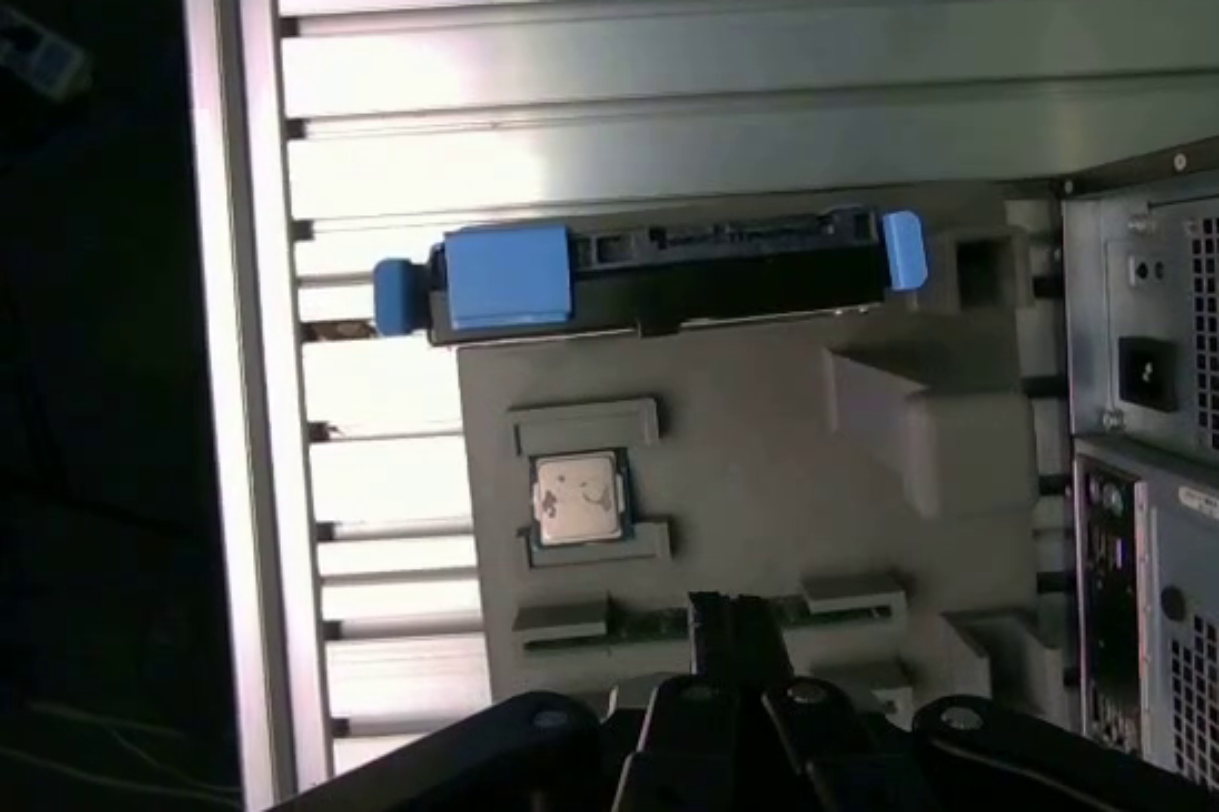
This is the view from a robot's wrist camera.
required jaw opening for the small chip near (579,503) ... 1.4 in
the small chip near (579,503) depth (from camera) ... 13.1 in
